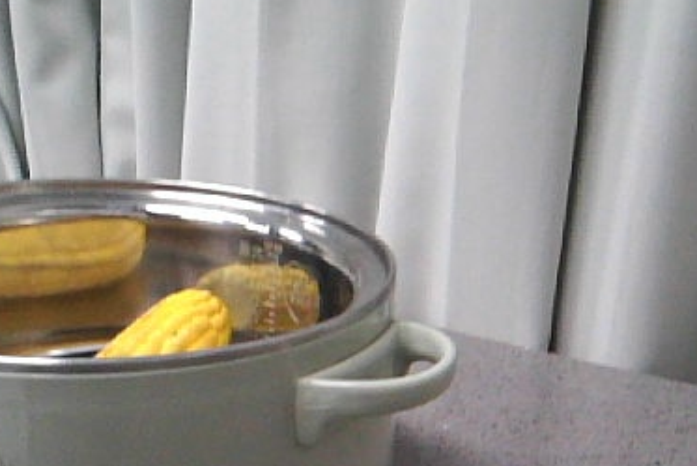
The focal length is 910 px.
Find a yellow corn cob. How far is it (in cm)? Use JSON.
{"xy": [68, 255], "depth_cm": 46.9}
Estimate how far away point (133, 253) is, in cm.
48.7
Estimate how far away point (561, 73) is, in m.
0.620
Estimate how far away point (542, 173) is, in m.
0.642
